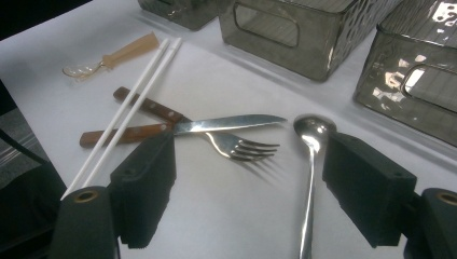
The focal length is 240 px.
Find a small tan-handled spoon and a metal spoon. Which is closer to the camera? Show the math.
Small tan-handled spoon: at (144, 44), depth ≈ 32.3 cm
Metal spoon: at (313, 126), depth ≈ 21.3 cm
Depths: 21.3 < 32.3
Closer to the camera: metal spoon
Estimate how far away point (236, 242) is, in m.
0.167
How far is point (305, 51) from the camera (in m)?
0.231
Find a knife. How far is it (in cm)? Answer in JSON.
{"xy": [135, 133], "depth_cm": 22.8}
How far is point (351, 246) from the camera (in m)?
0.156
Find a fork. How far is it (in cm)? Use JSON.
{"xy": [237, 148], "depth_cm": 21.1}
